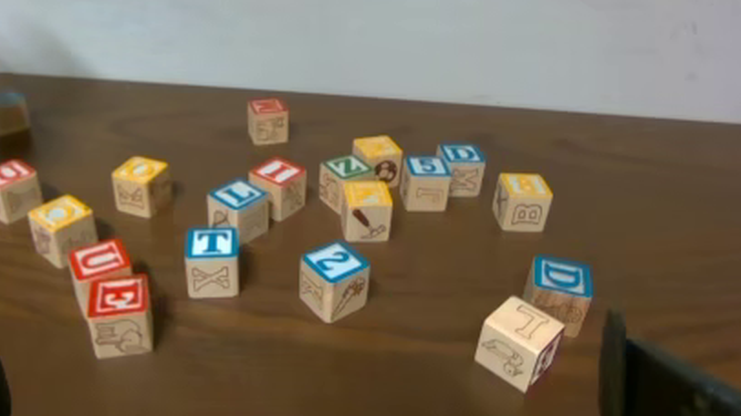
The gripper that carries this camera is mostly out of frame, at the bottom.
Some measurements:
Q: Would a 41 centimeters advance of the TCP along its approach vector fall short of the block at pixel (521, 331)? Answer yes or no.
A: no
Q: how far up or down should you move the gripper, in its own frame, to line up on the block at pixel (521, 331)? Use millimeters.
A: 120 millimeters down
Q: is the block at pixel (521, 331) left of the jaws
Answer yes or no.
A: no
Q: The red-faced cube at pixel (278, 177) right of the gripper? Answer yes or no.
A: no
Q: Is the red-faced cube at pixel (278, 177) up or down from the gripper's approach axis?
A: down
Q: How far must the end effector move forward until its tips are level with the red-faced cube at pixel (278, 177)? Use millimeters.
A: approx. 308 millimeters
